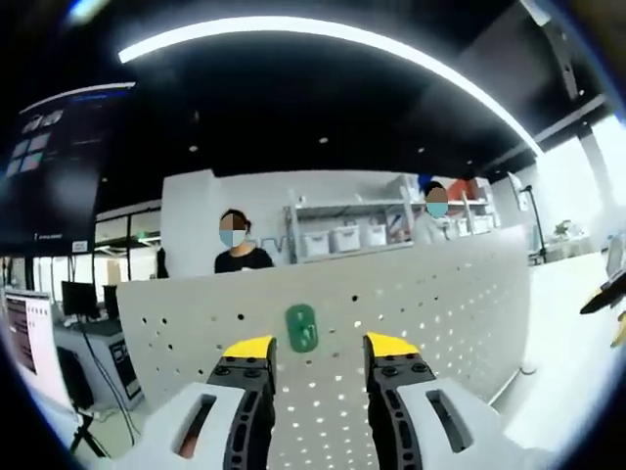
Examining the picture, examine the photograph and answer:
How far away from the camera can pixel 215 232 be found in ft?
7.76

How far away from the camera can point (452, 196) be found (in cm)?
352.4

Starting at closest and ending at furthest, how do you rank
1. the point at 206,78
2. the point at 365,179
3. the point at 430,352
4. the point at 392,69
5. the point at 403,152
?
the point at 430,352
the point at 206,78
the point at 392,69
the point at 403,152
the point at 365,179

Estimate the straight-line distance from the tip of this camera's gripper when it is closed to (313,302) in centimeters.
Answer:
5.1

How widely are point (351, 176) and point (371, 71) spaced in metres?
1.74

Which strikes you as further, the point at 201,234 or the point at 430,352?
the point at 201,234

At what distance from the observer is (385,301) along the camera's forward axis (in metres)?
0.19

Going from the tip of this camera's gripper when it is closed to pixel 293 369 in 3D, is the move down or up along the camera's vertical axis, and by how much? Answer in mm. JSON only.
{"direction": "down", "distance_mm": 66}

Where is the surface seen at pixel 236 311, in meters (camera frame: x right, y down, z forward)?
(-0.068, 0.061, 0.160)

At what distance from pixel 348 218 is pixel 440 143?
1973 mm

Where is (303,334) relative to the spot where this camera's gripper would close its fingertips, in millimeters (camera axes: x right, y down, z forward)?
(-9, 32, 44)

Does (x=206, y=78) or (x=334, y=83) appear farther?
(x=334, y=83)

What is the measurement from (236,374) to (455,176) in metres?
4.91

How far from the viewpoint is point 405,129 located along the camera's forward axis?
7.592 ft

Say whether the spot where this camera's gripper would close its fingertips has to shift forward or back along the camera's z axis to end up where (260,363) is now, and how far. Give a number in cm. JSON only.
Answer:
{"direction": "back", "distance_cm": 4.6}

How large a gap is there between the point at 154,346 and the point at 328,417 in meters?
0.19

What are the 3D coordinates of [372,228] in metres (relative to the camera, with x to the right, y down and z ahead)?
(0.616, -0.127, 2.250)

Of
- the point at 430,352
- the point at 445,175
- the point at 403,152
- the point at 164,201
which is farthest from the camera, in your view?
the point at 445,175

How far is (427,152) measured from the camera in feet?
9.25

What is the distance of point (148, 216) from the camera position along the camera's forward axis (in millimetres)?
2727

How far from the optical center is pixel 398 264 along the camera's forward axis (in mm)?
200

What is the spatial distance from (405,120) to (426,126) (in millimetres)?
405

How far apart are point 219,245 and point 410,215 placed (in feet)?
7.86

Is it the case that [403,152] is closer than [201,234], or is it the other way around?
[201,234]

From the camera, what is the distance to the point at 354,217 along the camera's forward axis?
2949mm

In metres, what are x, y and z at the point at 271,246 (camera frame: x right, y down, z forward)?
(-0.580, 0.079, 2.630)

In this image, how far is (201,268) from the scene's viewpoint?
2214mm
